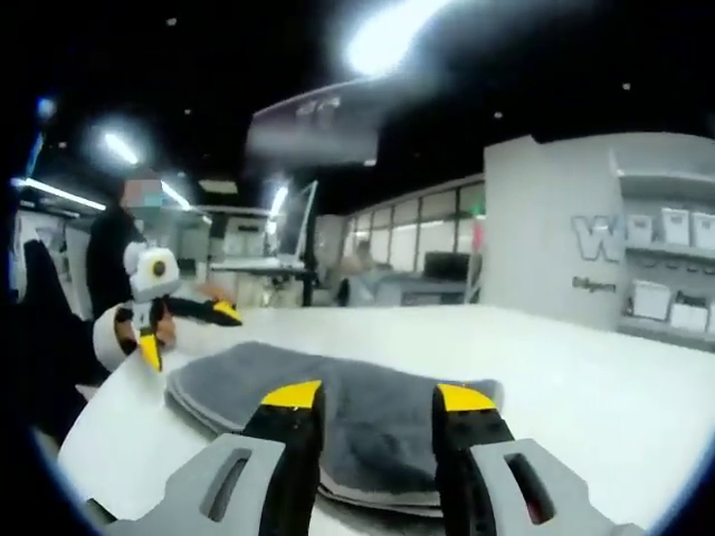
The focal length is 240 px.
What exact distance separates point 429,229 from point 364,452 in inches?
179.29

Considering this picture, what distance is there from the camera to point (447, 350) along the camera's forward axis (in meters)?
0.429

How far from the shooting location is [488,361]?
0.369 m

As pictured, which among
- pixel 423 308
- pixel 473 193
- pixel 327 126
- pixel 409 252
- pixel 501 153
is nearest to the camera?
pixel 327 126

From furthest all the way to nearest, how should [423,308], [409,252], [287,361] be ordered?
[409,252] → [423,308] → [287,361]

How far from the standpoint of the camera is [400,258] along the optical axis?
5029 mm

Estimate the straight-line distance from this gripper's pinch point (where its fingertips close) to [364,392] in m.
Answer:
0.114

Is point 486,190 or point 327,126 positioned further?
point 486,190

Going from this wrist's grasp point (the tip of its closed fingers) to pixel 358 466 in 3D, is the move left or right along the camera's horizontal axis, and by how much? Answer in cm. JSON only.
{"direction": "left", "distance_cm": 2.2}

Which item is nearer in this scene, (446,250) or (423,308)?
(423,308)

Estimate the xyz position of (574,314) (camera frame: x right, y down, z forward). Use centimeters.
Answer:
(212.1, 38.3, 179.9)

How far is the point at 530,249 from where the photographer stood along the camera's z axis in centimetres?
222.0

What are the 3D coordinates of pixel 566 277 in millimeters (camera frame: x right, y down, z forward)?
(2050, -5, 1889)

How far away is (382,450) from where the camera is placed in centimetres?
14.0

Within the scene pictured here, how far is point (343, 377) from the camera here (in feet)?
0.807

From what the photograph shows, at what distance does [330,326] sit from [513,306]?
99.23 inches

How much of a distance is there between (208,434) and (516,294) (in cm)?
284.1

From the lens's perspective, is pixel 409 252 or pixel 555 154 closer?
pixel 555 154

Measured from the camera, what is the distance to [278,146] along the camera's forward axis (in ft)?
2.354

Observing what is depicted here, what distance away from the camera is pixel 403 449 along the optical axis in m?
0.142

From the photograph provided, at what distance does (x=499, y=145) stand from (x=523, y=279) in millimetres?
1733

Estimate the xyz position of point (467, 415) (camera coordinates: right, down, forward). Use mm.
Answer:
(36, 52, 73)

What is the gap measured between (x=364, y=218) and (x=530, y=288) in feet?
14.708

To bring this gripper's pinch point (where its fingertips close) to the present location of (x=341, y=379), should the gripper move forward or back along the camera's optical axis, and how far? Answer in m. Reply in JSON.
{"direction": "forward", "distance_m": 0.117}

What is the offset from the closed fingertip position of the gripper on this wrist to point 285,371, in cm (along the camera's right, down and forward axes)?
(-11.2, 5.1, 11.5)

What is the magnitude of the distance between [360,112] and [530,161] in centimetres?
259.5

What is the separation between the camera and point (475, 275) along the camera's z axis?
8.778ft
